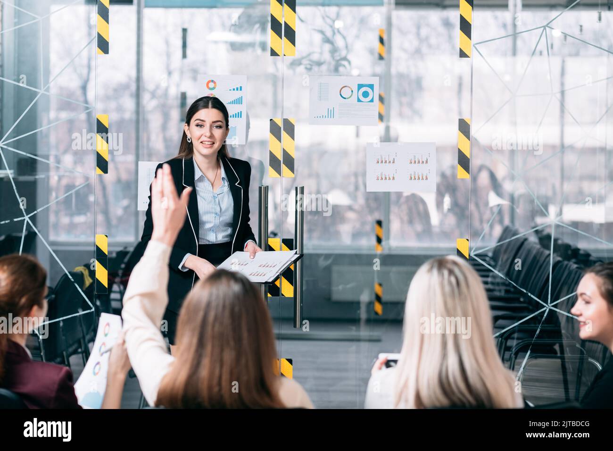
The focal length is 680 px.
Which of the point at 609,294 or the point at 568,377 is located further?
the point at 568,377

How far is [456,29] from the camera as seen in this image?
4.02 m

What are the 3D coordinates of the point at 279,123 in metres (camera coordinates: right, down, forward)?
(-0.16, -0.60, 4.04)

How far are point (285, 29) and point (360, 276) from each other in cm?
154

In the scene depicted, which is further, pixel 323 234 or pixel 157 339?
pixel 323 234

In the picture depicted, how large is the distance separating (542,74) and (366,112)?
108 centimetres

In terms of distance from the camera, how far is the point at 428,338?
2.41 m

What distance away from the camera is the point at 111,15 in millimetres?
3986

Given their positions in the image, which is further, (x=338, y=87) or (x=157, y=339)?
(x=338, y=87)

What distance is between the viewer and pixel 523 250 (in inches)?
161

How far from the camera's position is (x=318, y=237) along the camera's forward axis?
163 inches

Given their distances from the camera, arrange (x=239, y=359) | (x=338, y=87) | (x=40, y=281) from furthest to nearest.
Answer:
(x=338, y=87)
(x=40, y=281)
(x=239, y=359)

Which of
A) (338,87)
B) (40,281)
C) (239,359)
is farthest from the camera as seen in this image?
(338,87)

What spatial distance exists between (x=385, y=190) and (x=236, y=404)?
2087 millimetres

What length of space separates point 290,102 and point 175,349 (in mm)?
1566

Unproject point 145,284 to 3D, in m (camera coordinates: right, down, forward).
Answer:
(-0.65, 0.24, 2.76)

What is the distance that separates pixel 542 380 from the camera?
13.3 feet

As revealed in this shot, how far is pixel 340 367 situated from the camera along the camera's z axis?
408cm

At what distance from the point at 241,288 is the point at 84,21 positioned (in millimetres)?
2357

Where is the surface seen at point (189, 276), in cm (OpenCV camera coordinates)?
(-66, 29, 384)

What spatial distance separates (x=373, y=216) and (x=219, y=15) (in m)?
1.50

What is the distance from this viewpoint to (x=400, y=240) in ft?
13.4

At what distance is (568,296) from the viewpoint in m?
4.06
